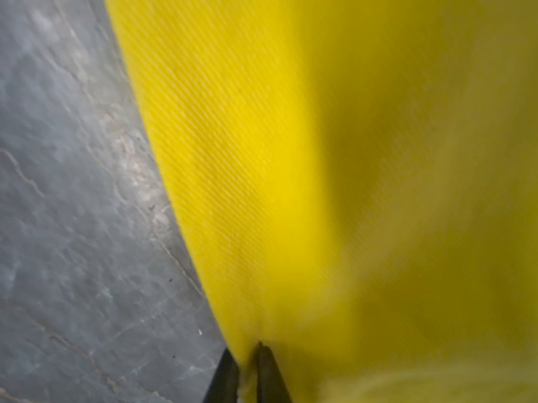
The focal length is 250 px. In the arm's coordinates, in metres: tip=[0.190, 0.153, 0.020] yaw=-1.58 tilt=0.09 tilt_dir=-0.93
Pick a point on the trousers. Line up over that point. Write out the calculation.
Trousers: at (350, 196)
Going straight down, the gripper lands at: (244, 366)
Offset right in the image ≈ 0.032 m
Offset up in the image ≈ 0.059 m
Image right, in the arm's axes = (cos(yaw), sin(yaw)) = (cos(-1.58), sin(-1.58)) = (-0.009, -1.000)
Image up, in the arm's axes = (-sin(yaw), cos(yaw)) = (1.000, -0.009)
Move = offset right × image right + offset up × image up = 0.032 × (-0.009, -1.000) + 0.059 × (1.000, -0.009) = (0.059, -0.033) m
New position = tip + move = (0.190, 0.153) + (0.059, -0.033) = (0.249, 0.120) m
Length of the move = √(0.059² + (-0.033)²) = 0.068 m
Lined up before the move (within 0.02 m)? 0.068 ≥ 0.02, so no
